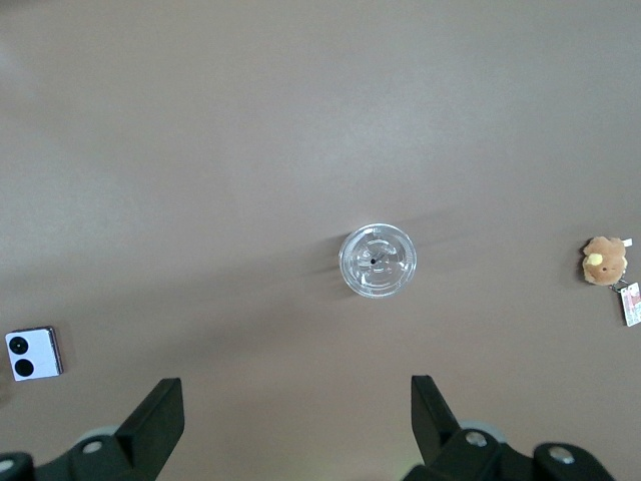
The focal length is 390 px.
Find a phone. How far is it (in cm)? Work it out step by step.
Location: (32, 354)
Edge pixels: (28, 329), (38, 378)
Size in pixels = sqrt((38 - 28)**2 + (378 - 329)**2) = 50 px
True size ~ 8.6 cm
Distance from the camera = focal length * true size / size in pixels = 390 * 8.6 / 50 = 67.1 cm
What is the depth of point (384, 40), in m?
0.595
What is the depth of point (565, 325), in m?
0.651
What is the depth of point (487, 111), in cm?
60.7
